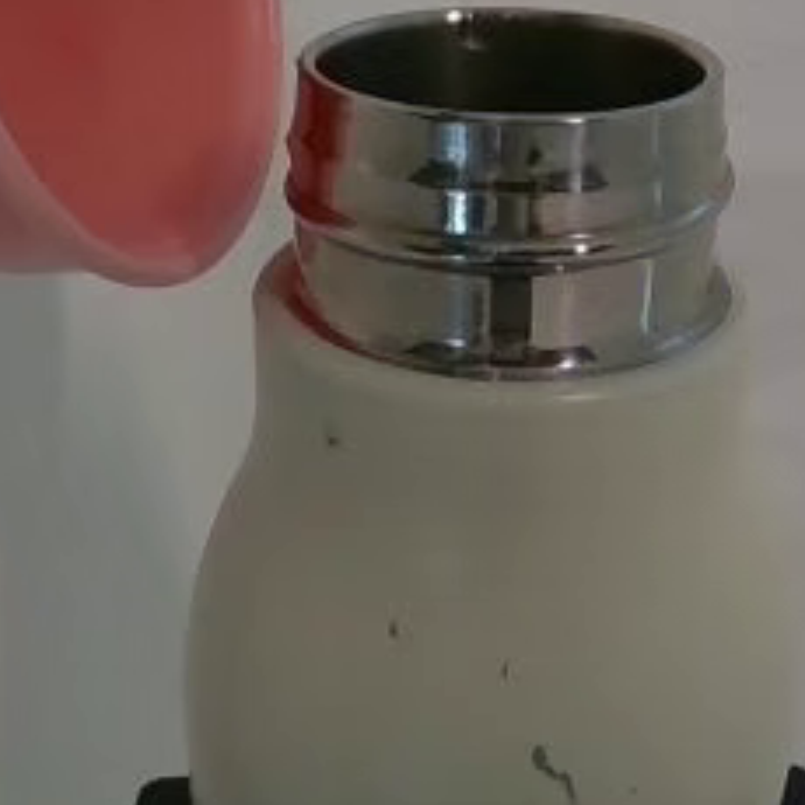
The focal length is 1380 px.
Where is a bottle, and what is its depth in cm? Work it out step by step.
Location: (488, 645)
Endpoints: (201, 579), (771, 579)
Size in the image = 771 - 201 = 570 px
True size ≈ 5.6 cm
Distance = focal length * true size / size in the image = 1380 * 5.6 / 570 = 13.6 cm
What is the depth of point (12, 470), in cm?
24.7
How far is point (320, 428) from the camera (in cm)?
12.4
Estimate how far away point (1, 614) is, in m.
0.240
